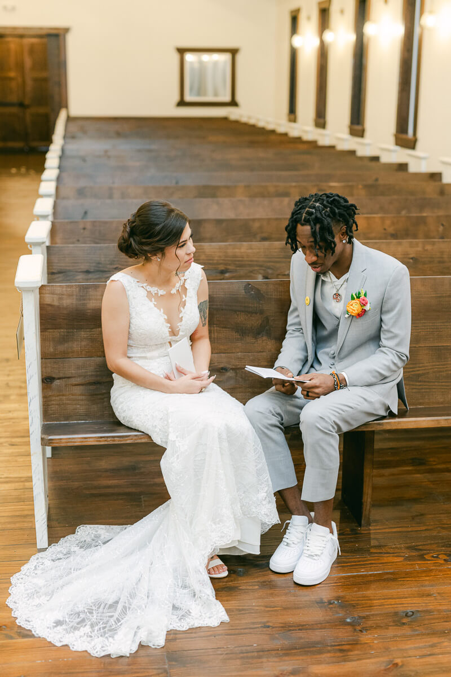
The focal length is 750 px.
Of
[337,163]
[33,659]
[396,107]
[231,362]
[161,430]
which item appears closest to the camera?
[33,659]

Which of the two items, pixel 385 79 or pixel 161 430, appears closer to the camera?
pixel 161 430

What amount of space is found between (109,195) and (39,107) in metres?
12.2

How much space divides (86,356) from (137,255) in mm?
441

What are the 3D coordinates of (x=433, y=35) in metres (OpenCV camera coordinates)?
(1.77, -2.57, 6.39)

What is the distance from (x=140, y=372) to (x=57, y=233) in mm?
1376

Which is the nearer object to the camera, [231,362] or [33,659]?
[33,659]

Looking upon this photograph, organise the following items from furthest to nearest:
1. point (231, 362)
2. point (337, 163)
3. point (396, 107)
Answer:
point (396, 107)
point (337, 163)
point (231, 362)

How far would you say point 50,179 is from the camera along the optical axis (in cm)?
429

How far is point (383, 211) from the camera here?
4.20m

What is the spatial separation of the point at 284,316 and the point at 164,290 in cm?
51

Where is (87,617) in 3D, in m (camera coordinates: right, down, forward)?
(-0.38, 0.76, 2.06)

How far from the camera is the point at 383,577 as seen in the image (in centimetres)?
231

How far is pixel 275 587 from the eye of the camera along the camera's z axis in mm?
2250

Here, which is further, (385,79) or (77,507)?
(385,79)

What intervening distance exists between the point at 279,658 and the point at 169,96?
13.2 m

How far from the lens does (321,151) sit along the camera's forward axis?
6883 millimetres

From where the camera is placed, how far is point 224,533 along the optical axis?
7.22 ft

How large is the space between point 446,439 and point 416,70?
4.52 meters

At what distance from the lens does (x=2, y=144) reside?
15852 millimetres

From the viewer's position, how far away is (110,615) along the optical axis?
2057mm

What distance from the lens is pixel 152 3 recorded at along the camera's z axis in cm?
1342

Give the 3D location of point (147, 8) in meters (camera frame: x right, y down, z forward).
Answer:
(-1.39, -5.88, 13.43)
